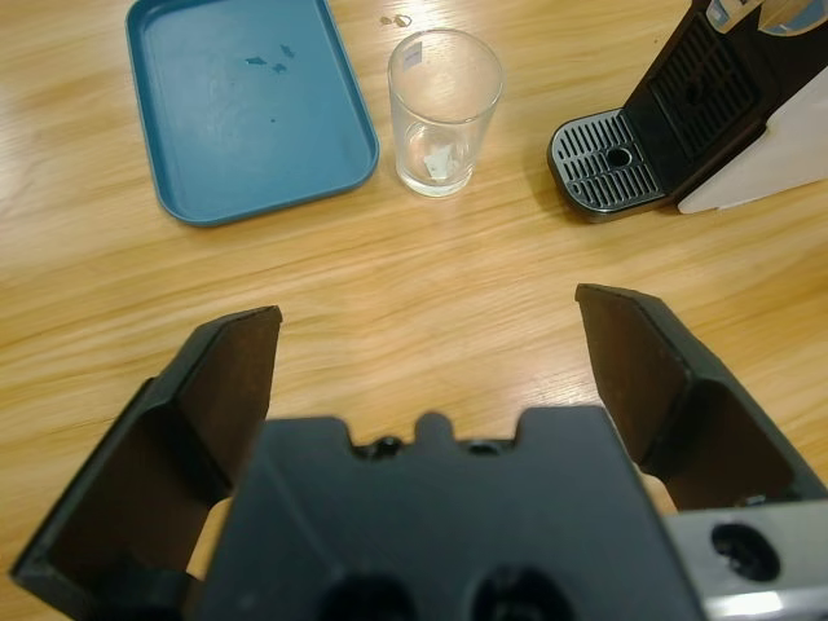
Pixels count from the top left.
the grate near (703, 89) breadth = 2 inches
